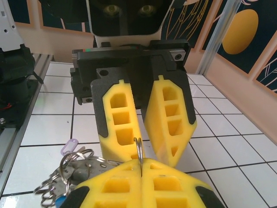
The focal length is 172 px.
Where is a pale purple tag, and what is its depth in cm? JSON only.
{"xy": [69, 148], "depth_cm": 36.9}
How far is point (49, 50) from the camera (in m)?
0.685
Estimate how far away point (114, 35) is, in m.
0.125
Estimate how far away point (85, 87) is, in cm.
14.2
